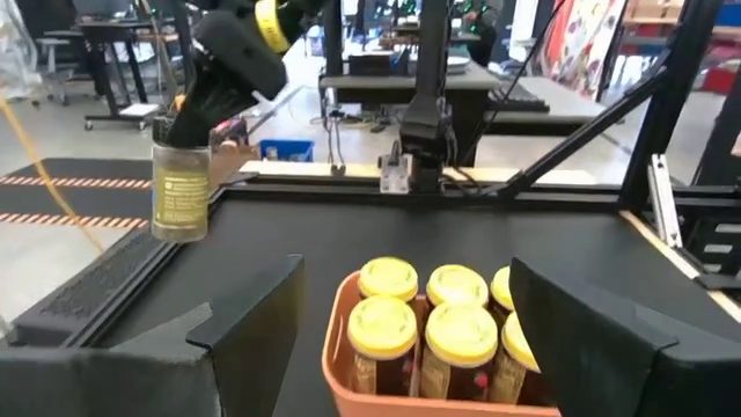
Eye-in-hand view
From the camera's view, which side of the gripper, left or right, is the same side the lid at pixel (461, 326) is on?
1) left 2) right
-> 2
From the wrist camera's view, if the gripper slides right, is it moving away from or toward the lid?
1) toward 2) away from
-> 1
